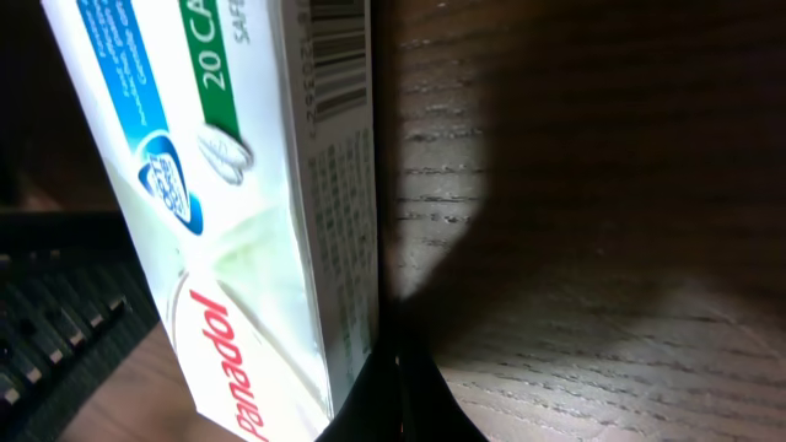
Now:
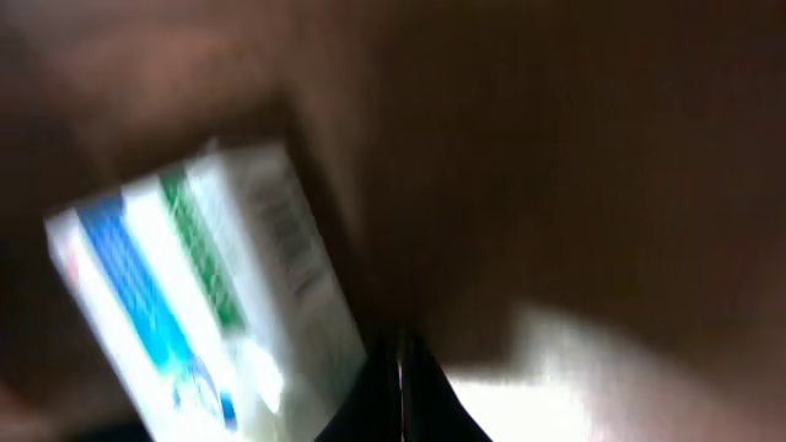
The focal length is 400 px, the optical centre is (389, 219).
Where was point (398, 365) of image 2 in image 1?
on the gripper
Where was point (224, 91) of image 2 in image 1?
out of view
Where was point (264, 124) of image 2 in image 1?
out of view
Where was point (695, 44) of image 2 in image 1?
out of view
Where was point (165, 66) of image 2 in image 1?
out of view
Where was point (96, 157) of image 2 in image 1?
out of view
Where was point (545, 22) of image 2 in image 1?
out of view
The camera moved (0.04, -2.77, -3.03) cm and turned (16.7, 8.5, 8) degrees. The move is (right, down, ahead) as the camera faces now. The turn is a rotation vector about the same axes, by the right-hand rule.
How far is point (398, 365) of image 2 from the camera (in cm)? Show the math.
In image 1: it moves with the camera, so can't triangulate
Depth by eye: about 7.7 cm
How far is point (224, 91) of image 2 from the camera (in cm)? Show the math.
In image 1: out of view, so can't triangulate
Depth by eye: about 9.5 cm
